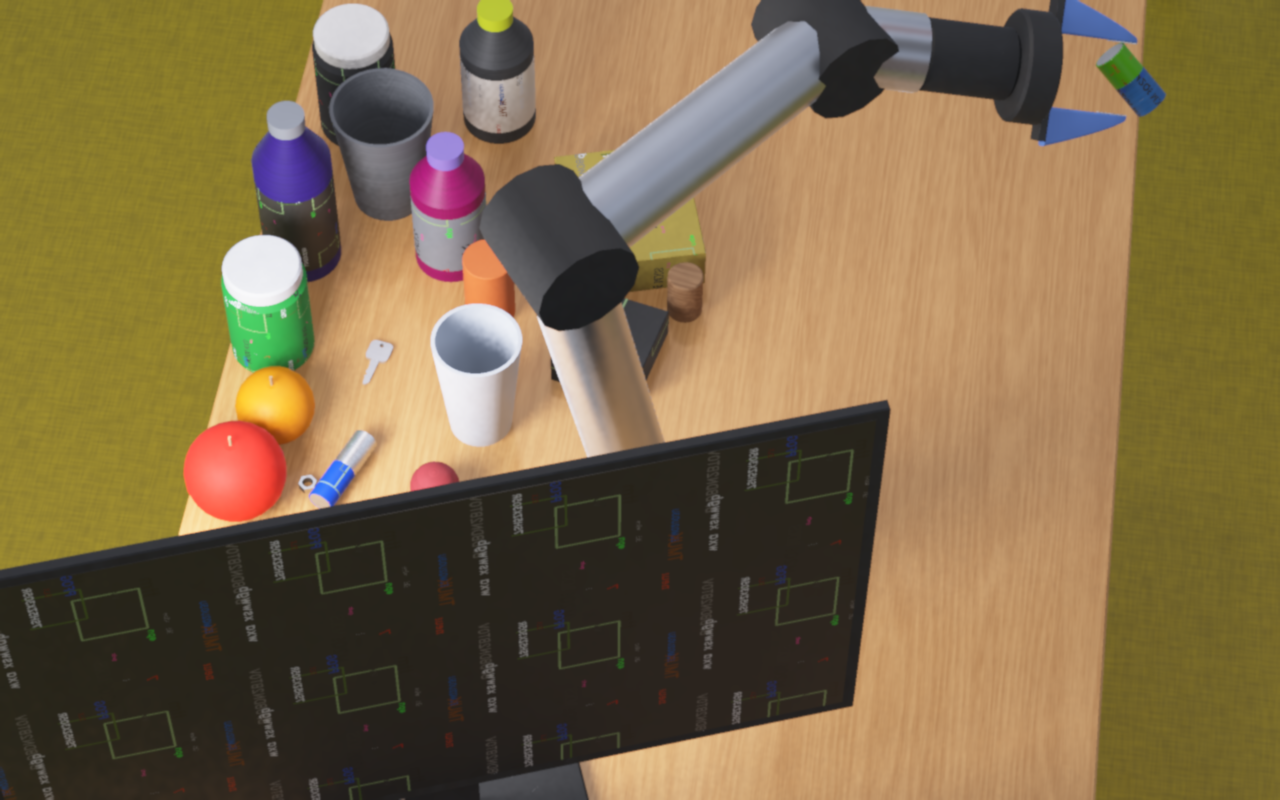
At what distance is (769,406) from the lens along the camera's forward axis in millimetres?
2547

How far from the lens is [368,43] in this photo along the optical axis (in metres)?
2.610

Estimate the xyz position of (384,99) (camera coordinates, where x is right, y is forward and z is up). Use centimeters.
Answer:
(-21.5, 262.8, 25.3)

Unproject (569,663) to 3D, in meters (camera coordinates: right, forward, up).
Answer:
(-0.048, 2.129, -0.180)

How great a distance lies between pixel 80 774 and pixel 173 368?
1457mm

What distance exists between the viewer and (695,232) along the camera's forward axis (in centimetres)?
259.7

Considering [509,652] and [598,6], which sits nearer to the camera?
[509,652]

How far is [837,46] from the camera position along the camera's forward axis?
217.4 centimetres

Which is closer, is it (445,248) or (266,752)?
(266,752)

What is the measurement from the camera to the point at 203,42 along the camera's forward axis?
12.464 feet

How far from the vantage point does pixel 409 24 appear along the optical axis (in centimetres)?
278.6

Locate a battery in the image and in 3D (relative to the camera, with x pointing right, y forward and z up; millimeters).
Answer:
[343,469], at (-236, 2483, -55)

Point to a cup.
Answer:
(478, 370)

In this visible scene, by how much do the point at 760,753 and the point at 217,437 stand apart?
490mm

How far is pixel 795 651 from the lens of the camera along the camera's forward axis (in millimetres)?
2189

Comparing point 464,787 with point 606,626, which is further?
point 464,787

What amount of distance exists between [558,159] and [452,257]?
0.132 meters

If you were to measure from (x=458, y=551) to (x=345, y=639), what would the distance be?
111 mm

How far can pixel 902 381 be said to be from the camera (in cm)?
256.2
